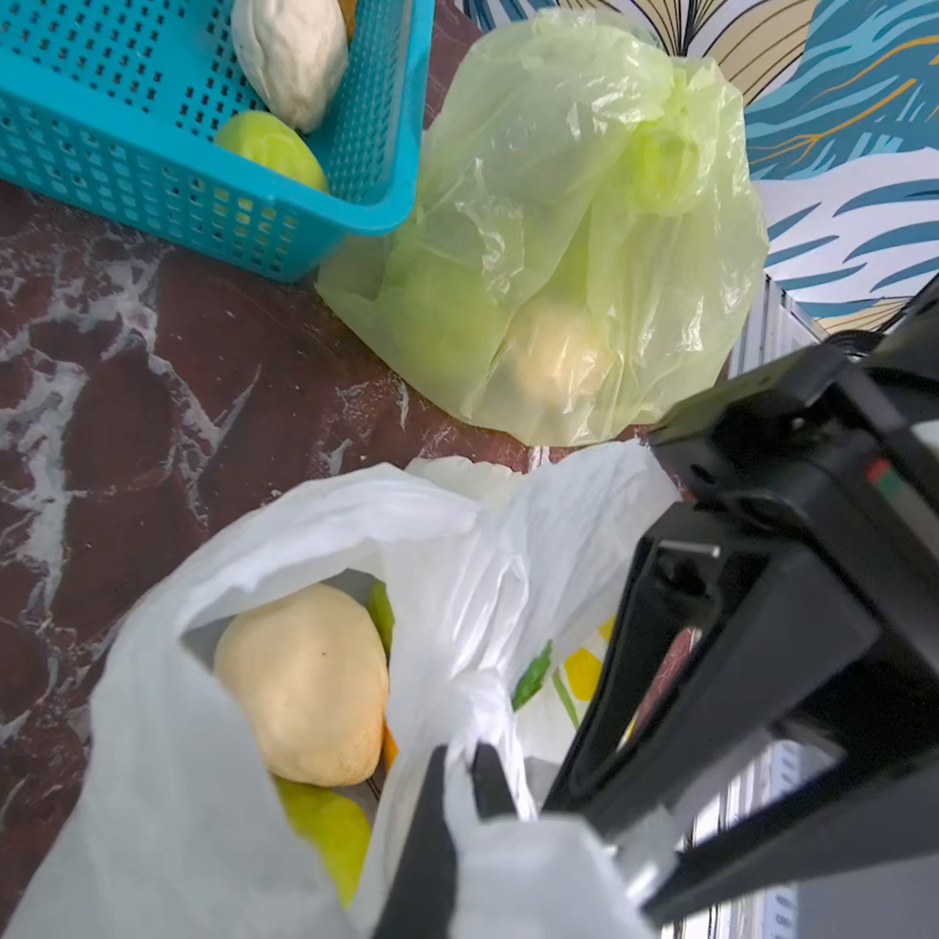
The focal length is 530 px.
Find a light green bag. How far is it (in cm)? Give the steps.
Pixel: (551, 301)
Opposite edges: (427, 132), (733, 342)
Span in the image = sqrt((733 - 427)**2 + (342 - 132)**2) = 371 px
Actual span ~ 21.3 cm
Depth = focal length * actual span / span in the image = 530 * 21.3 / 371 = 30.4 cm
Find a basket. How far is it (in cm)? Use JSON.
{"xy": [81, 99], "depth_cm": 19.7}
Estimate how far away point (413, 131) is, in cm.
27.9
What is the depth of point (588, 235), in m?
0.31
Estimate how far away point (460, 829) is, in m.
0.07
